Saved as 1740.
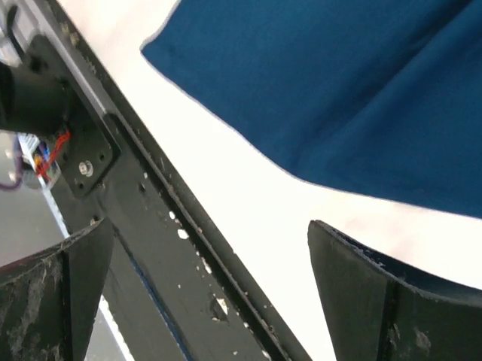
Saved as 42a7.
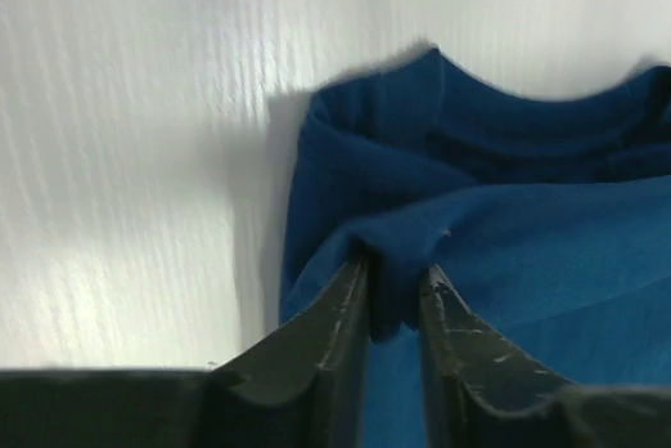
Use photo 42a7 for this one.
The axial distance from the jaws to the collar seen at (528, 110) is 9.6 cm.
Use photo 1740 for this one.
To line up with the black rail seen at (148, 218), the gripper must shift left.
